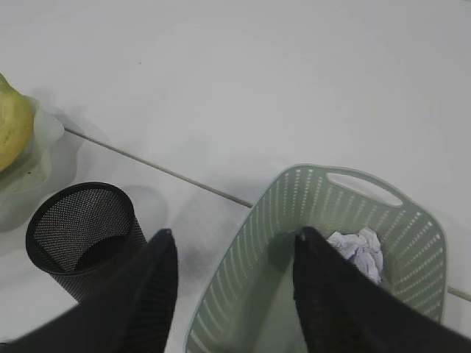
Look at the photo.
- camera image wise should i go up or down to be aiming at the waste paper at 357,250
- down
- Is 12 cm more than the distance from the fingertips to the basket at 310,214? Yes or no?
- no
- Could you work out how far sideways the hand has to go to line up with the waste paper at 357,250? Answer in cm.
- 12.1 cm to the right
- How much reach is still needed along the approach axis to get level with the waste paper at 357,250? Answer in cm.
- roughly 17.8 cm
